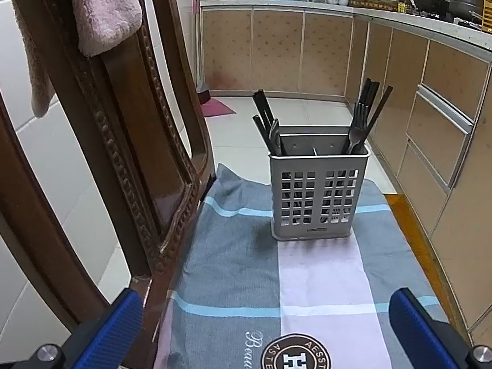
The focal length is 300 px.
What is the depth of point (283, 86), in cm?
226.7
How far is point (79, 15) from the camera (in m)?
0.172
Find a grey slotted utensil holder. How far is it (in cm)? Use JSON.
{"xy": [315, 183], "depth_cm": 43.0}
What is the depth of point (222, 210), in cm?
54.3
